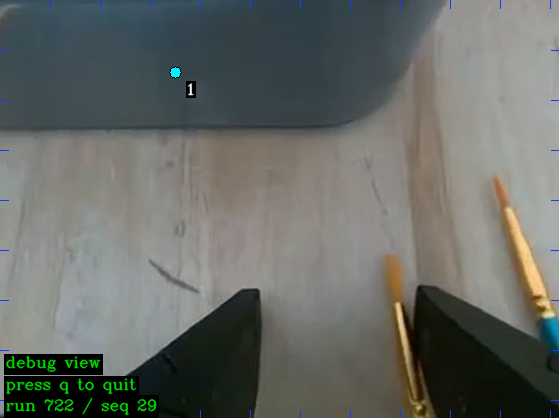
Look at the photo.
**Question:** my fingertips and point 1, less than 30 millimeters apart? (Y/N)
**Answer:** N

